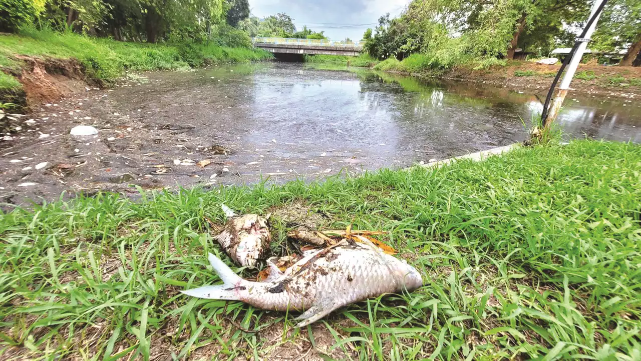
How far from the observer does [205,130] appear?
4.87 m

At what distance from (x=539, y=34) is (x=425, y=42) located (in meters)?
7.09

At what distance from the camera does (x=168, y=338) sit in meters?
1.13

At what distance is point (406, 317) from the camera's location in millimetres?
1237

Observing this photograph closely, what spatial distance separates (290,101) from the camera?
8125mm

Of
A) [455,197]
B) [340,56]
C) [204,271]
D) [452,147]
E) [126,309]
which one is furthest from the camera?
[340,56]

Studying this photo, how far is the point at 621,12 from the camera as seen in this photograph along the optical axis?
12320 millimetres

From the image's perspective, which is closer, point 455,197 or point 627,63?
point 455,197

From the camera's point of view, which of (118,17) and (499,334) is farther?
(118,17)

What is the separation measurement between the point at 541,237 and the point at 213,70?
57.0ft

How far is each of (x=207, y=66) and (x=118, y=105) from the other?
14.3 meters

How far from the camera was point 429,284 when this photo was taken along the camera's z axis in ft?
4.67

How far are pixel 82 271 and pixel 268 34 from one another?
7001 centimetres

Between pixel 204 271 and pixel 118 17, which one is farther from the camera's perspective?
pixel 118 17

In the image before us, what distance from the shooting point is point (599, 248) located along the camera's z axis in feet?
5.04

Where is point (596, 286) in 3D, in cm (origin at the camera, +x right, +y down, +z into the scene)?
(143, 55, 131)

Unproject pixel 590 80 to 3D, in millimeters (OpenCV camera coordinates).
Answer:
(12574, -4650, 11742)

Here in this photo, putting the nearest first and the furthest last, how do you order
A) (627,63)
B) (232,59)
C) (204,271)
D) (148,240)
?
(204,271) < (148,240) < (627,63) < (232,59)

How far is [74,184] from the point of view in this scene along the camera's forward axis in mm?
2750

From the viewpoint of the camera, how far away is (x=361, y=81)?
48.9ft

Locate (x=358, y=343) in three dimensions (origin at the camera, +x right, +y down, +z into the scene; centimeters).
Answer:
(18, 76, 117)

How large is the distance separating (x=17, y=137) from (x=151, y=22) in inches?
734

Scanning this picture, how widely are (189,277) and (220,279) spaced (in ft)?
0.58
